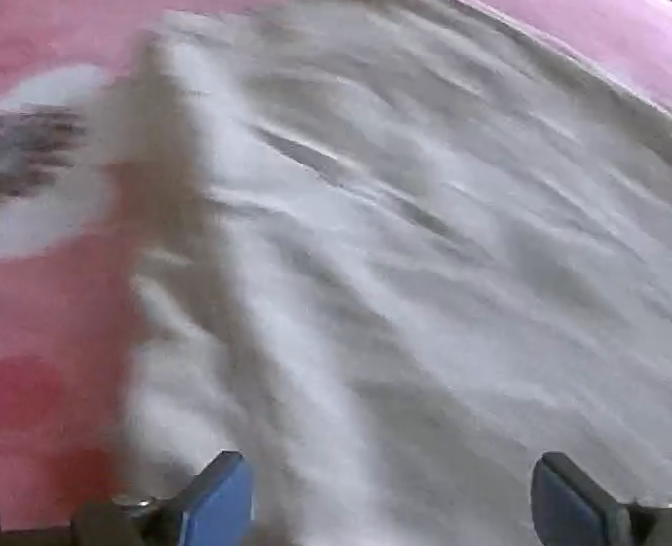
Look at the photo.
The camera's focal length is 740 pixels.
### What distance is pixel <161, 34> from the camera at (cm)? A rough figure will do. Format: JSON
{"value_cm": 46}

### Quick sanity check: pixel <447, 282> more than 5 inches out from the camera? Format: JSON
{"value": true}

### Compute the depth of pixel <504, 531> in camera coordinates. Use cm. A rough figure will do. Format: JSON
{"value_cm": 19}

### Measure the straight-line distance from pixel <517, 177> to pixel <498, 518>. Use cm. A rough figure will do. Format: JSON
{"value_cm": 16}

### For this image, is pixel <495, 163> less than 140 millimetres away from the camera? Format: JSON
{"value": false}

